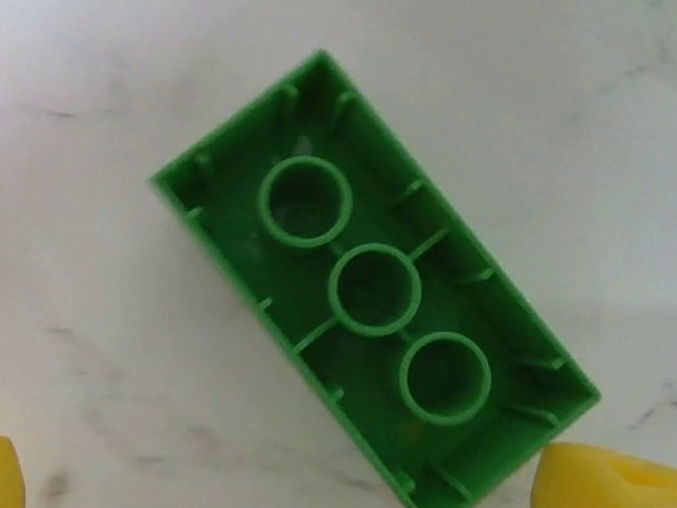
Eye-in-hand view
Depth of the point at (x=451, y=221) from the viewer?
~98 millimeters

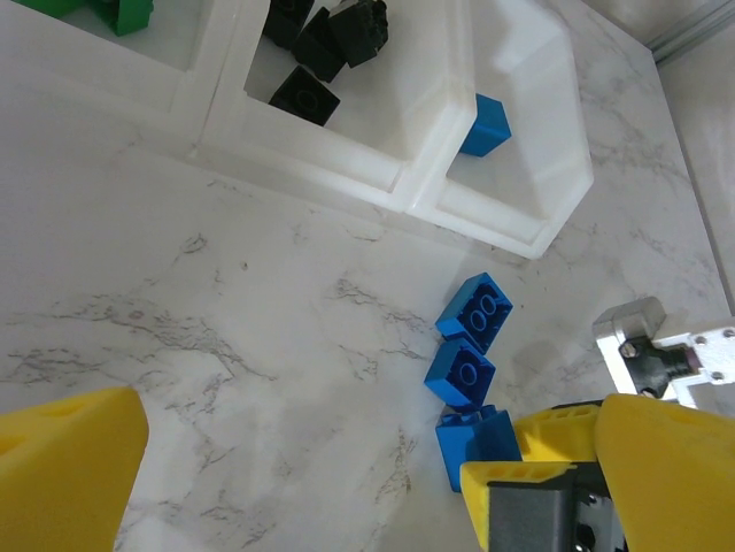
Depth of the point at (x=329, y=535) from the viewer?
~219 millimeters

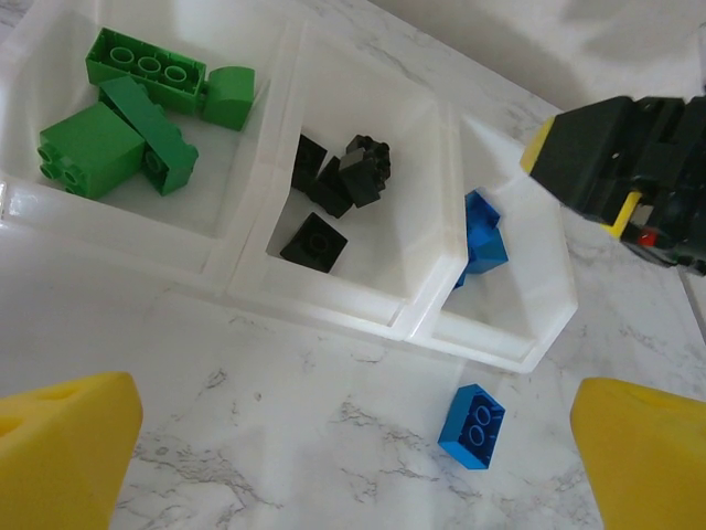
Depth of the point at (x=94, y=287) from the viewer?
~233 millimeters

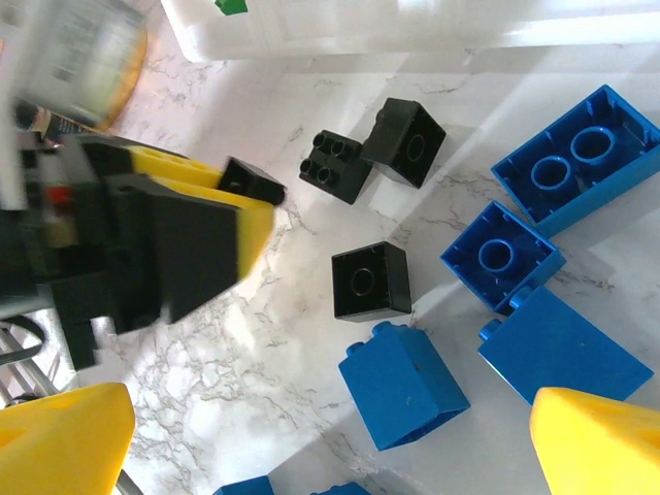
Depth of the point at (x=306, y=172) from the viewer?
~229 millimeters

